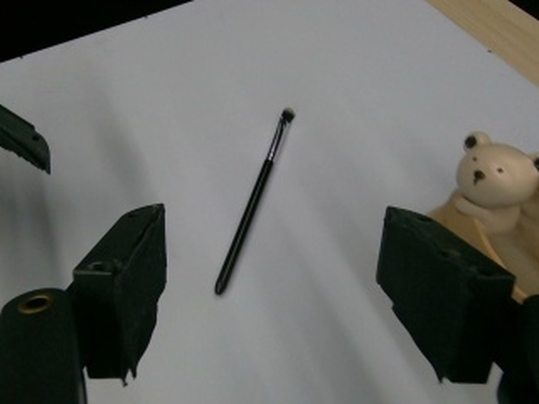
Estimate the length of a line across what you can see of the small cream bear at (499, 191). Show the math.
Real span ≈ 3.6 cm
Opposite edges: (486, 233), (513, 148)
Apparent span = √((513 − 486)² + (233 − 148)²) = 89 px
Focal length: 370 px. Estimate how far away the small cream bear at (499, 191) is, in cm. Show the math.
Distance = focal length × real span / apparent span = 370 × 3.6 / 89 = 15.0 cm
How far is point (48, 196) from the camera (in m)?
0.270
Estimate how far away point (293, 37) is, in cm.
33.8
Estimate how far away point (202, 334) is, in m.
0.215
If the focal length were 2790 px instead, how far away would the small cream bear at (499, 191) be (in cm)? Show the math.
Distance = focal length × real span / apparent span = 2790 × 3.6 / 89 = 112.9 cm
